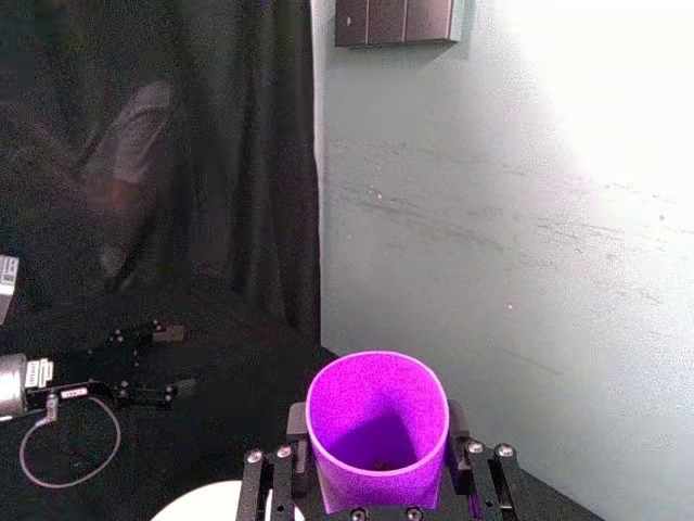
In this image, the depth of the cup @ (375, 428) is roughly 16.5 cm.
From the camera's viewpoint, the closer of pixel (535, 480) and pixel (272, 159) is pixel (535, 480).
In the real scene, the cup @ (375, 428) and the dark curtain @ (164, 164) are separated by 80.4 cm, point to point.
For pixel (328, 167) versus the dark curtain @ (164, 164), closer to the camera is the dark curtain @ (164, 164).
Seen from the camera, pixel (197, 259) lies at a depth of 93.9 cm.
